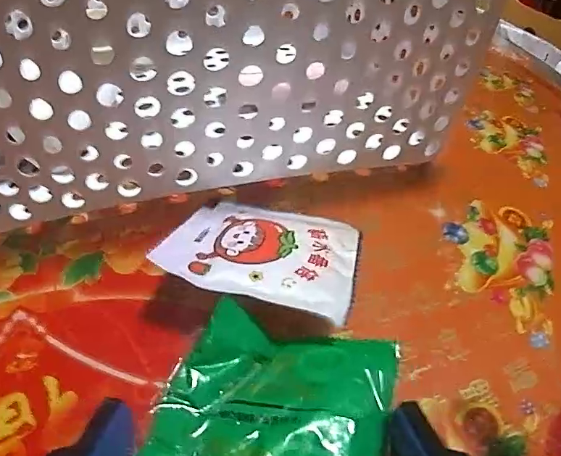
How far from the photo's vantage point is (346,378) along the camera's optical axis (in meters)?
0.12

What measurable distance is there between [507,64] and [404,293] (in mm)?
357

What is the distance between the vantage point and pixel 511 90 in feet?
1.13

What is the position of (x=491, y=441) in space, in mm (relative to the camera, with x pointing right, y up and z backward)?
(74, -71, -129)

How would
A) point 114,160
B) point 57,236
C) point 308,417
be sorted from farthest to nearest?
point 57,236 → point 114,160 → point 308,417

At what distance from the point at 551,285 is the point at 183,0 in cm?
19.4

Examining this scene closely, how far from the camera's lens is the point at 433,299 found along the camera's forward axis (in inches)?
6.77

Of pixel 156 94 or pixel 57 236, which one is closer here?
pixel 156 94

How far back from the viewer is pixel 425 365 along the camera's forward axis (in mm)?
150

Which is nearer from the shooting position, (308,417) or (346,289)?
(308,417)

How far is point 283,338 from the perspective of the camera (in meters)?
0.14

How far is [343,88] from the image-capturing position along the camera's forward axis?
0.553ft

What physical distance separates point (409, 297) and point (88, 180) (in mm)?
136

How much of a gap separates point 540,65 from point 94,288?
1.659 ft

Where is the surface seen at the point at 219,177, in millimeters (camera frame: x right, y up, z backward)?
(-25, 22, -188)

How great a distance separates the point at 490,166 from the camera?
9.79 inches

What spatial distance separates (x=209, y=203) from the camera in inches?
7.95

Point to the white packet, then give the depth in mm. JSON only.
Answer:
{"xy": [265, 259], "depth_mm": 146}
